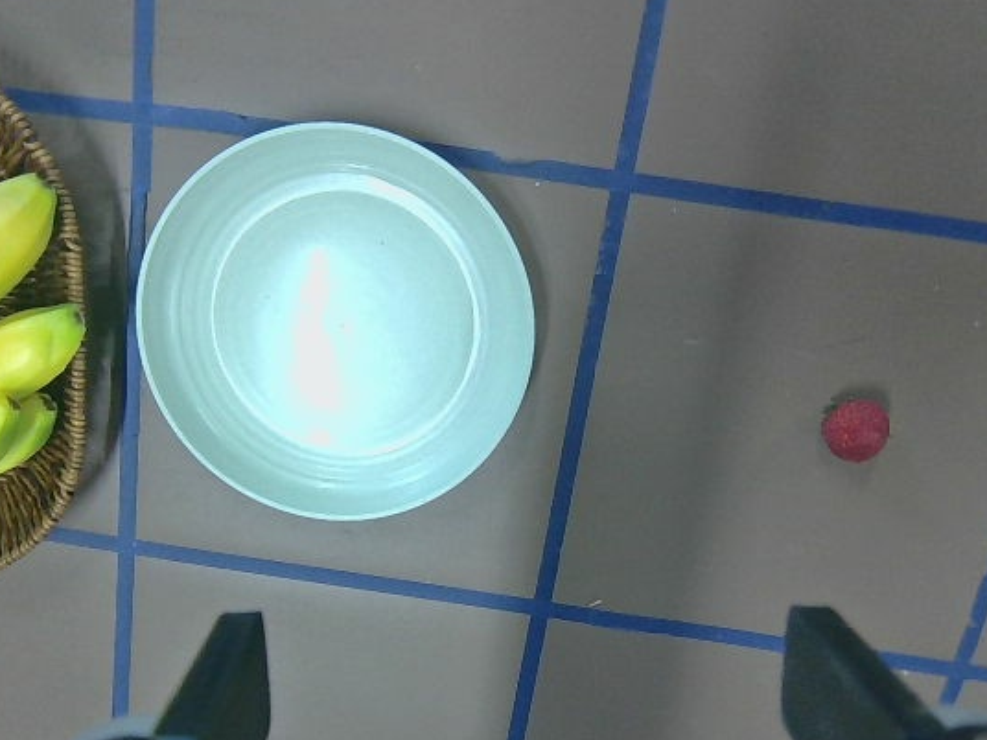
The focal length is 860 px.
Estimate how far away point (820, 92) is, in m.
0.406
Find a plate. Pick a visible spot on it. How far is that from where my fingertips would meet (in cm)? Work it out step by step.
Where the fingertips would meet: pixel (523, 627), depth ≈ 15.9 cm
Plate: pixel (334, 302), depth ≈ 43.9 cm
Forward = object depth − fingertip depth = 43.9 − 15.9 = 28.0 cm
Right of the fingertips ≈ -7.6 cm
Down from the fingertips ≈ -9.8 cm
Straight-line distance = √(forward² + right² + down²) = √(28.0² + (-7.6)² + (-9.8)²) = 30.6 cm
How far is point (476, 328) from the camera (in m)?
0.435
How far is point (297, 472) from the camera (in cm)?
45.7
